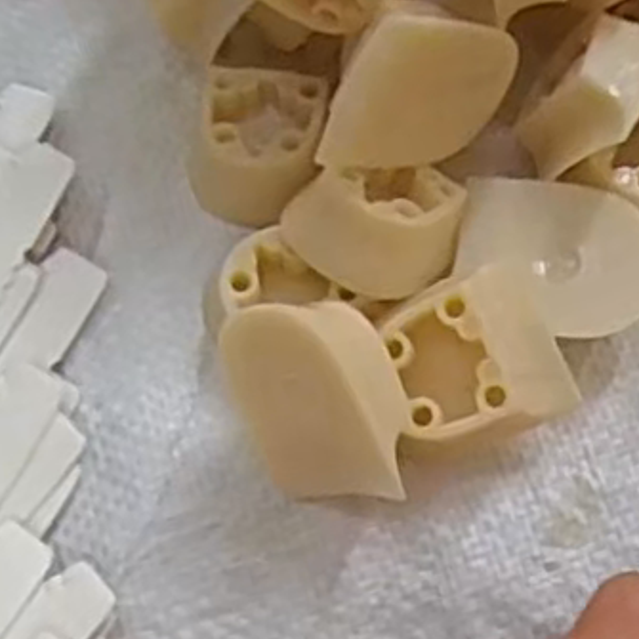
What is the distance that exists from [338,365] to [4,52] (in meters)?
0.147

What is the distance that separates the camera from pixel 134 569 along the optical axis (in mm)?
264

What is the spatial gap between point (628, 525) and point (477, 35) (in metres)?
0.115

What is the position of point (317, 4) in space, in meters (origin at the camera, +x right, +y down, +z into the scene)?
(0.000, -0.071, 0.269)

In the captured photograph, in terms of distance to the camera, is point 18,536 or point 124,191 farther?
point 124,191

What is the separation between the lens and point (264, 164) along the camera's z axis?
0.945 feet

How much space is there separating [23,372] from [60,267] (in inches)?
1.05

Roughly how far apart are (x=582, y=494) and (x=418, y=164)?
8.7 cm

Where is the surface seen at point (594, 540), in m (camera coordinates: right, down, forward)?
(0.062, 0.050, 0.263)

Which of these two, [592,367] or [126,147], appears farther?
[126,147]

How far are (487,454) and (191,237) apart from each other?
92 mm

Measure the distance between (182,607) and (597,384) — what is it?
4.27 inches

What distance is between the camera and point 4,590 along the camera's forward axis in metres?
0.257

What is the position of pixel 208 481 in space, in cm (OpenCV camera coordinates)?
(-2.5, 3.7, 27.4)

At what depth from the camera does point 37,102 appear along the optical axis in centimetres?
30.8

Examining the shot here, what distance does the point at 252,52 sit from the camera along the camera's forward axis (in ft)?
1.043

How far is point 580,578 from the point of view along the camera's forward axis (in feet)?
0.853

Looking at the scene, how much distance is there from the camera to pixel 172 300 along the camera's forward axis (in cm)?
29.1

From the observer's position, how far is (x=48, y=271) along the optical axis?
28.5 centimetres

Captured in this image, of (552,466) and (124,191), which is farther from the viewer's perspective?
(124,191)

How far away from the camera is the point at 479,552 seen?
0.263 meters
